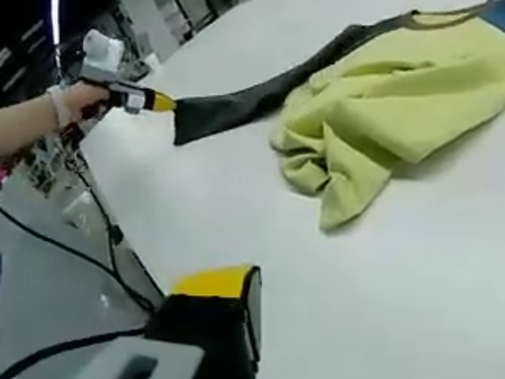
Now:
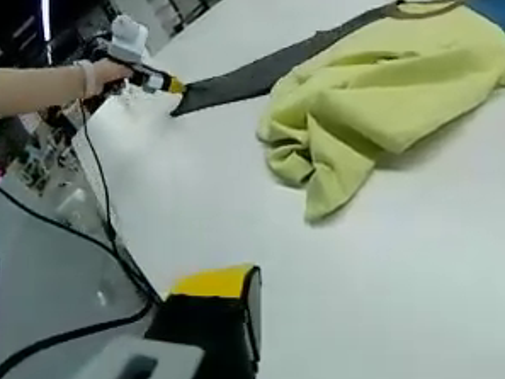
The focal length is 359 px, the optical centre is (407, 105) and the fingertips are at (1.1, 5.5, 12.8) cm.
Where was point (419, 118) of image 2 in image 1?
[436, 128]
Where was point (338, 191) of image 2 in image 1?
[354, 200]
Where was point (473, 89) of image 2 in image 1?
[489, 99]
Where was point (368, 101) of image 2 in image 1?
[385, 110]
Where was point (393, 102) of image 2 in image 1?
[410, 112]
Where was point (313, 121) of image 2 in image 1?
[330, 130]
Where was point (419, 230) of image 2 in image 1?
[435, 238]
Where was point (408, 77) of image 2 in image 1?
[425, 87]
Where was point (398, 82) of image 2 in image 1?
[415, 92]
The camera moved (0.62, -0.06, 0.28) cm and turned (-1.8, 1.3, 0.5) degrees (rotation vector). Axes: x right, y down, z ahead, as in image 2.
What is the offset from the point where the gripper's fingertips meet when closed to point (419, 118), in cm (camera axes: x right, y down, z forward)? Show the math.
Same point in image 1: (436, 128)
Lens distortion: small
Without the rotation = (436, 128) rotated by (1.8, -1.3, -0.5) degrees = (428, 116)
Parallax in x = 428 - 419 = 9 px, too small to triangulate
Depth ≈ 26.0 cm
Right of the camera = (x - centre x) · depth / focal length = (419 - 407) · 26.0 / 359 = 0.9 cm
Down from the camera = (y - centre y) · depth / focal length = (118 - 105) · 26.0 / 359 = 0.9 cm
Offset = (right, down, depth) - fingertips = (0.9, 0.9, 26.0) - (1.1, 5.5, 12.8) = (-0.2, -4.6, 13.2) cm
If I closed now, would that point be between the fingertips? no
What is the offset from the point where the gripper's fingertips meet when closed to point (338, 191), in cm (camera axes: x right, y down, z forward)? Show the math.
Same point in image 1: (354, 200)
Lens distortion: small
Without the rotation = (354, 200) rotated by (1.8, -1.3, -0.5) degrees = (347, 189)
Parallax in x = 347 - 338 = 9 px, too small to triangulate
Depth ≈ 24.7 cm
Right of the camera ≈ -4.9 cm
Down from the camera ≈ 6.1 cm
Offset = (right, down, depth) - fingertips = (-4.9, 6.1, 24.7) - (1.1, 5.5, 12.8) = (-6.0, 0.6, 11.9) cm
If I closed now, would that point be between the fingertips? no
